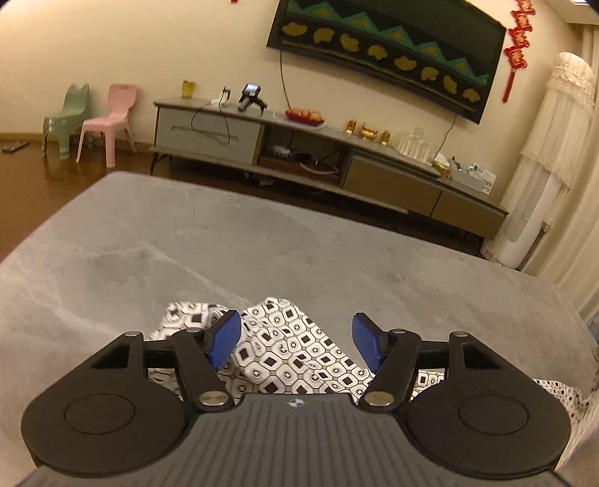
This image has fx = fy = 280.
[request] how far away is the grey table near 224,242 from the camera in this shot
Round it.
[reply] 0.4 metres
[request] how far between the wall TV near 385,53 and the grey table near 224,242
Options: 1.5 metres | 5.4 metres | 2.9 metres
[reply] 1.5 metres
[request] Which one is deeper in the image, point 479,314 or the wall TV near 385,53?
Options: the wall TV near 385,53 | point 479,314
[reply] the wall TV near 385,53
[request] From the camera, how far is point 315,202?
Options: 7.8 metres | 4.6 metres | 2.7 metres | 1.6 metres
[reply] 1.6 metres
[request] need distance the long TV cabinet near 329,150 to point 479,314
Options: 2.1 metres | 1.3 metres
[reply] 1.3 metres
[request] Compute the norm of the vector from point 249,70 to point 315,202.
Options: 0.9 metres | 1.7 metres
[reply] 0.9 metres
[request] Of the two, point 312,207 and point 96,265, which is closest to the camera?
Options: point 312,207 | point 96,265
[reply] point 96,265
